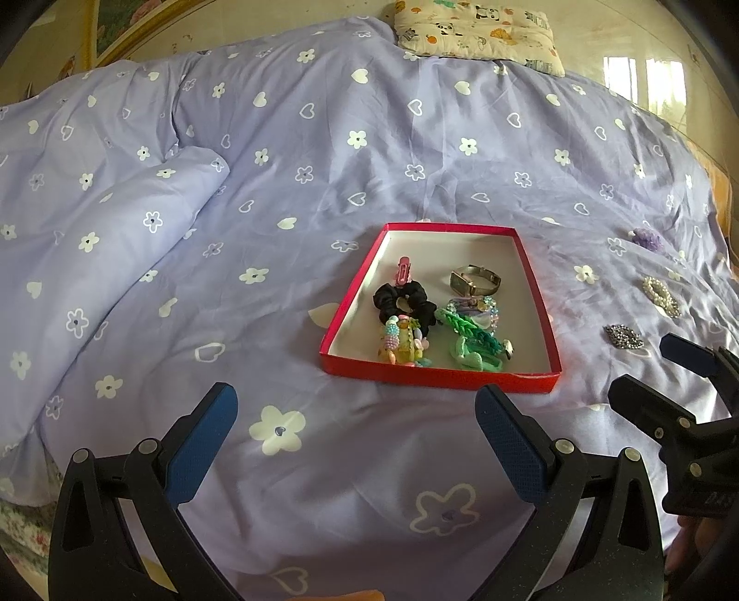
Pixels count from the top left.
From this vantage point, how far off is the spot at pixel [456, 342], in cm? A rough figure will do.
~24 centimetres.

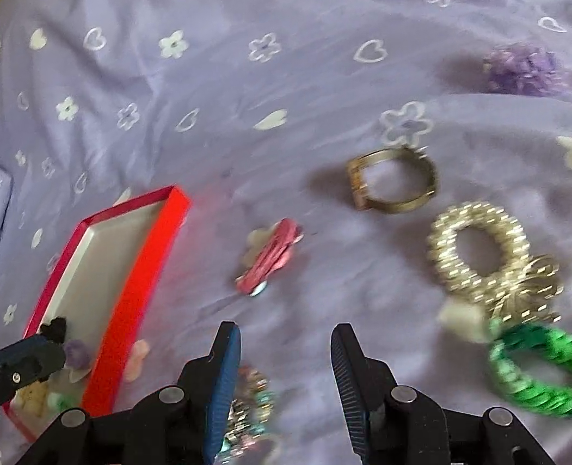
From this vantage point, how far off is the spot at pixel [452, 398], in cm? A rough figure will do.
~13 centimetres.

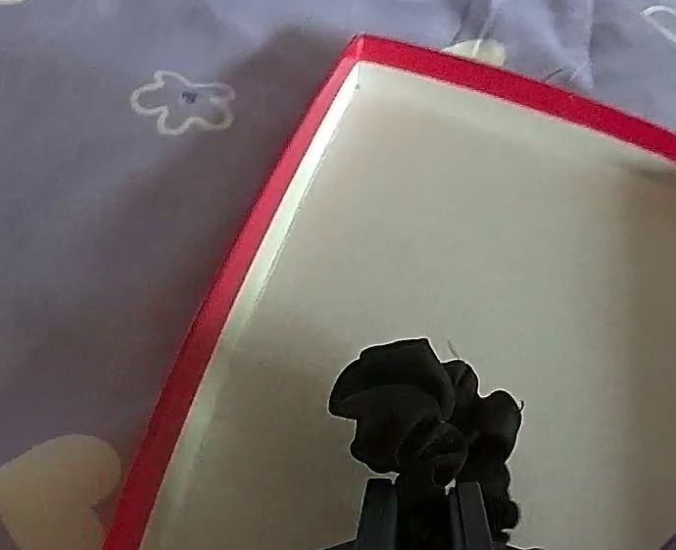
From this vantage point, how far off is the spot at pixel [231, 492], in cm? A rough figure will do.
~15 centimetres.

